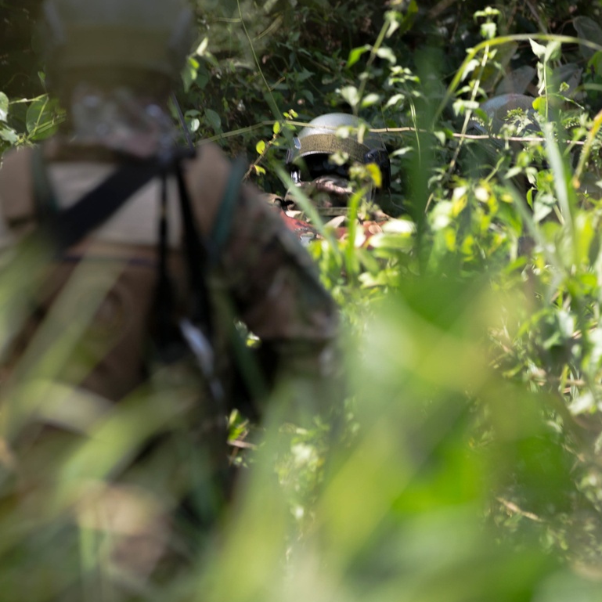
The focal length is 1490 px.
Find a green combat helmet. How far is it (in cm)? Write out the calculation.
Location: (116, 21)
Edges: (39, 29), (192, 15)
Span in pixels = sqrt((192 - 39)^2 + (29 - 15)^2) = 154 px
Real span: about 26.7 cm
Distance = focal length * real span / span in pixels = 1490 * 26.7 / 154 = 258.3 cm
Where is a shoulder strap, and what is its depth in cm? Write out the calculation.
Location: (88, 203)
Edges: (40, 218), (160, 171)
Span in pixels = sqrt((160 - 40)^2 + (218 - 171)^2) = 129 px
Real span: about 21.5 cm
Distance = focal length * real span / span in pixels = 1490 * 21.5 / 129 = 248.3 cm
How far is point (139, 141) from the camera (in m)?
2.598
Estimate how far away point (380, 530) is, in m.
1.827
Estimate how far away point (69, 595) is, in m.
1.902
